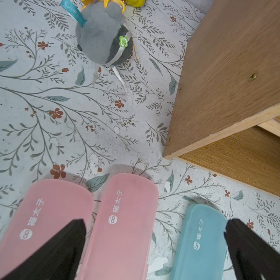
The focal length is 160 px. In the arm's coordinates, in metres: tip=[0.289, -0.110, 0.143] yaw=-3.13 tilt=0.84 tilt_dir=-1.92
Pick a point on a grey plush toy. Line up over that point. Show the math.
Grey plush toy: at (103, 36)
Spot straight below the gripper: (126, 208)
Gap right in the picture ≈ -0.048 m
Gap up in the picture ≈ 0.202 m
Picture right, in the arm's axes = (cos(yaw), sin(yaw)) = (cos(-3.13), sin(-3.13)) = (-1.000, -0.012)
Picture up, in the arm's axes = (-sin(yaw), cos(yaw)) = (0.012, -1.000)
Move = gap right · picture right + gap up · picture up = -0.048 · (-1.000, -0.012) + 0.202 · (0.012, -1.000) = (0.050, -0.201) m
Goal = tip + move = (0.289, -0.110) + (0.050, -0.201) = (0.339, -0.311) m
Distance to move = √(0.050² + (-0.201)²) = 0.207 m
Lined up before the move (within 0.02 m)? 0.207 ≥ 0.02, so no
